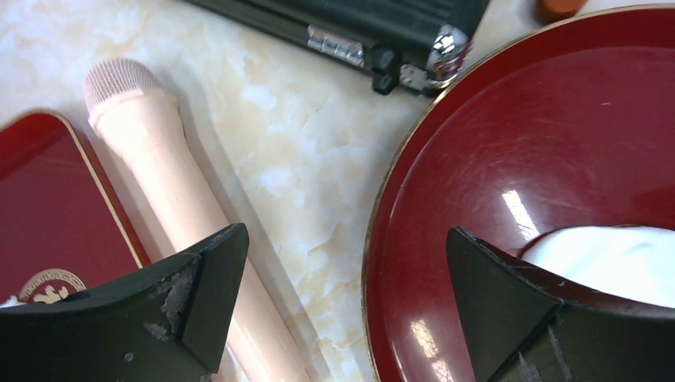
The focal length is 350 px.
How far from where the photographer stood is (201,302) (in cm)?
10.5

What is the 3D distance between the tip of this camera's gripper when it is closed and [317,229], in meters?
0.070

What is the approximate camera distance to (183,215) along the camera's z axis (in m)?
0.198

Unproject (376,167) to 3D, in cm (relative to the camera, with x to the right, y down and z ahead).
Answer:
(2.1, -1.5, 21.6)

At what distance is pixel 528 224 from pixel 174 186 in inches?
8.17

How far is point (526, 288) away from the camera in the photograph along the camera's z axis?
3.21 inches

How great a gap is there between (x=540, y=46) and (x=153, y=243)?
0.270 meters

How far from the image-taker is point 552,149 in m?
0.203

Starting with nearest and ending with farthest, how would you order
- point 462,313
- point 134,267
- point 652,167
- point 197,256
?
1. point 197,256
2. point 462,313
3. point 652,167
4. point 134,267

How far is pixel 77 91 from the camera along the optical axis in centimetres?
24.7

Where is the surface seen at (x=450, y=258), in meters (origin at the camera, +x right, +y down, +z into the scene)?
(0.044, 0.027, 0.140)

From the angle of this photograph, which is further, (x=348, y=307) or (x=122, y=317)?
(x=348, y=307)

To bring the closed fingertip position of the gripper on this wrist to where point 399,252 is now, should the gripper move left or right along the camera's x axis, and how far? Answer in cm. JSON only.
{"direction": "right", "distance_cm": 3.4}

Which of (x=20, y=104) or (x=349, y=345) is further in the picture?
(x=20, y=104)

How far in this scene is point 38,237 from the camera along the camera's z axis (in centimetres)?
23.7

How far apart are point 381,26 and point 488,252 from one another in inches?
4.44

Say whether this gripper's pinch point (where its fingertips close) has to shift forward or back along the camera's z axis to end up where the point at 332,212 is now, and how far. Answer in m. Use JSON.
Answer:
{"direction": "forward", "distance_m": 0.068}

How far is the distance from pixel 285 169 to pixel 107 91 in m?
0.109

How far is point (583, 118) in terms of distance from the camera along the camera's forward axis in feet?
0.664

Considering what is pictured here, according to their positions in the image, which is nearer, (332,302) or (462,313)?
(462,313)

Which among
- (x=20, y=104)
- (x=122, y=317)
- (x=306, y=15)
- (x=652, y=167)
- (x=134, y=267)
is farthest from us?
(x=20, y=104)

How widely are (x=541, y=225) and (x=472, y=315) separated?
111 millimetres

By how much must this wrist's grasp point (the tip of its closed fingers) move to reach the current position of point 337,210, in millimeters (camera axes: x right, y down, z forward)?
(-4, -7, 67)

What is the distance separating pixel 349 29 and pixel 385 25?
19mm

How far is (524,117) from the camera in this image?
0.206m

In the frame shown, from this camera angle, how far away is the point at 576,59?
0.206 m

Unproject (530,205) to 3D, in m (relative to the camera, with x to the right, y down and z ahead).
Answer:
(0.110, 0.009, 0.201)
